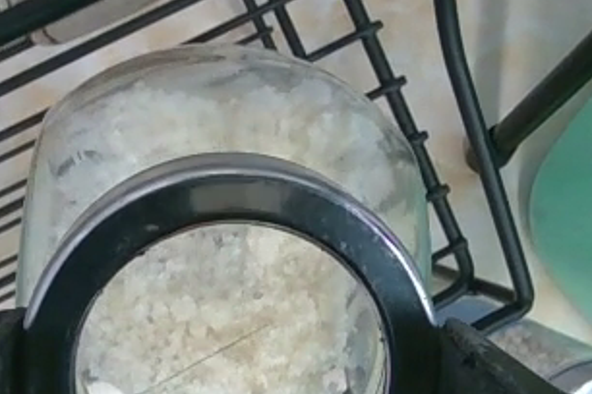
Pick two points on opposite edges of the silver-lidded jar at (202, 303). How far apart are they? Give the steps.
Actual size ≈ 6.7 cm
Edge pixels: (20, 303), (428, 303)
Size in pixels = 428 - 20 = 408 px
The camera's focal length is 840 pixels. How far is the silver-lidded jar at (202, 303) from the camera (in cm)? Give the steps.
Distance from the camera = focal length × actual size / size in pixels = 840 × 6.7 / 408 = 13.8 cm
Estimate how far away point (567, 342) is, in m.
0.29
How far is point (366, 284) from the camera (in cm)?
13.8
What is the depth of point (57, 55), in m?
0.36
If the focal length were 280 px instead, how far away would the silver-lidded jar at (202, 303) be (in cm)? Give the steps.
Distance from the camera = focal length × actual size / size in pixels = 280 × 6.7 / 408 = 4.6 cm
